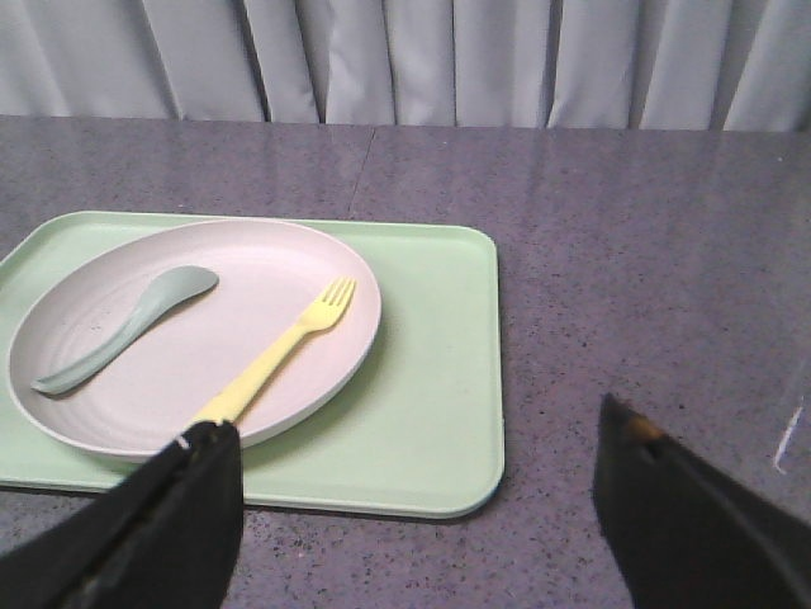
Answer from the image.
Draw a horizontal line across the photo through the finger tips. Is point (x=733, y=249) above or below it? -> above
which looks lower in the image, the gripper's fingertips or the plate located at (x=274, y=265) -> the gripper's fingertips
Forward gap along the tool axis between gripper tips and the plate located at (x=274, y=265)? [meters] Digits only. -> 0.348
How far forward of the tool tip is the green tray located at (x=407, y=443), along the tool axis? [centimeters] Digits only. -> 19.6
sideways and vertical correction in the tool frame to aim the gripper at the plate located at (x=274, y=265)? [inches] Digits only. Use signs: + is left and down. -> 4.0, 3.0
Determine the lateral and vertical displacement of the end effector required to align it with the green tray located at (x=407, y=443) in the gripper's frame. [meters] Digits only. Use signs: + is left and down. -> 0.001, 0.130
